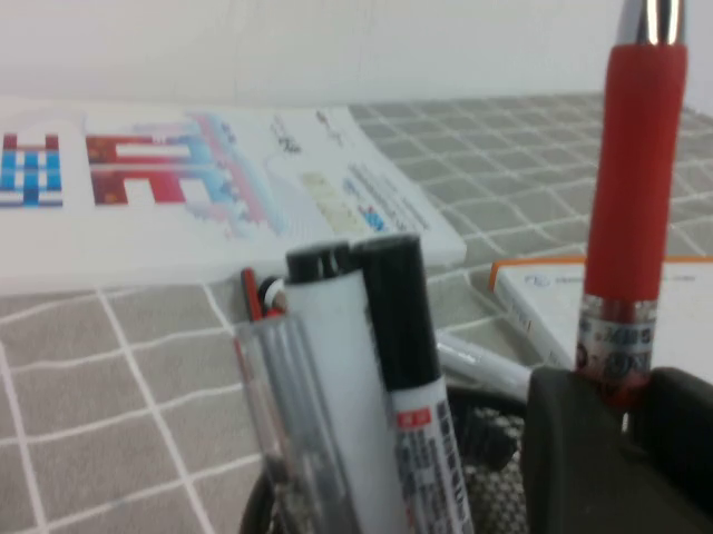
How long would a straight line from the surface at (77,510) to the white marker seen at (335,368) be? Around 15.0cm.
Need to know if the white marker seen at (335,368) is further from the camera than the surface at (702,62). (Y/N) N.
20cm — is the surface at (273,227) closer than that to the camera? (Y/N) N.
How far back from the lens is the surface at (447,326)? Around 34.6cm.
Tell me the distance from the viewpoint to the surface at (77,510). Around 22.5cm.
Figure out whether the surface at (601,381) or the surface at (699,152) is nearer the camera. The surface at (601,381).
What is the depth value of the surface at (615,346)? Around 10.7cm.
